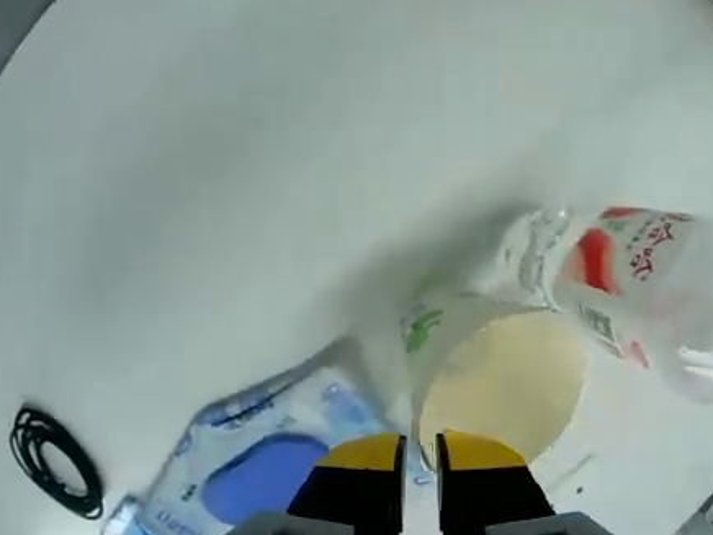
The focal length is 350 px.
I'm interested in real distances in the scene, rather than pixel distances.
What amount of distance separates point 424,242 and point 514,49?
0.13 m

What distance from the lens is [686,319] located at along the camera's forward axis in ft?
0.19

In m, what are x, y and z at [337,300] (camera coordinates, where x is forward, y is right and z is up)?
(0.173, -0.010, -0.016)

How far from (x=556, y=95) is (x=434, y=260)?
125 millimetres

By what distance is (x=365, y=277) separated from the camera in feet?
0.57

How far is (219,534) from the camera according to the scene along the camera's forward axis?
0.19m

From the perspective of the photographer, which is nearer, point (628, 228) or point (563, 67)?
point (628, 228)

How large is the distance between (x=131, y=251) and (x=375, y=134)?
0.470 feet

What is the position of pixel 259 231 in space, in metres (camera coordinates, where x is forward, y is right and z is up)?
(0.165, -0.048, 0.018)

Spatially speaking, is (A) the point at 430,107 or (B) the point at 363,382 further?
(B) the point at 363,382

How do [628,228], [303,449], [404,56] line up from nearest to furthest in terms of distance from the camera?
[628,228], [404,56], [303,449]

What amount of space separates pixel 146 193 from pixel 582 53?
27.1 cm

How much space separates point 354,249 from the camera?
0.17 meters

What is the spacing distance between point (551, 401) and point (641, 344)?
0.04m

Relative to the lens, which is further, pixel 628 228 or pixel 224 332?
pixel 224 332

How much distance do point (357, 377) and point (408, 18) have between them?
0.20m

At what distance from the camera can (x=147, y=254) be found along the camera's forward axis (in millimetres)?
162

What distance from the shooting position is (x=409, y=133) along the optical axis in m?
0.16

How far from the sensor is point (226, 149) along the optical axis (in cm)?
15.7

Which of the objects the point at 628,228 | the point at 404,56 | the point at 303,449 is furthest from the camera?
the point at 303,449

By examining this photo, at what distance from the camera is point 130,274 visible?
6.42 inches

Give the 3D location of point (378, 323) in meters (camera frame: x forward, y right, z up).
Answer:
(0.177, 0.011, -0.029)

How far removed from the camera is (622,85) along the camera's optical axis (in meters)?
0.16
